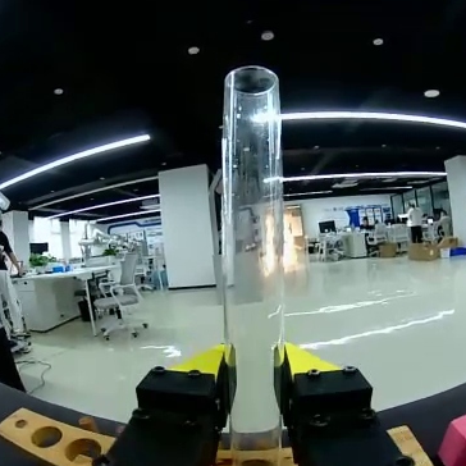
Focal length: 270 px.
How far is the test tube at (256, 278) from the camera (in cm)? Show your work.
Real span ~ 2.3 cm
Endpoints: (223, 278), (283, 278)
Span in pixels = 283 - 223 = 60 px
Depth = focal length * real span / span in pixels = 270 * 2.3 / 60 = 10.3 cm
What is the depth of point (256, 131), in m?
0.102
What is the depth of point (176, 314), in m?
3.460
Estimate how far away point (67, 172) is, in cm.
406.5
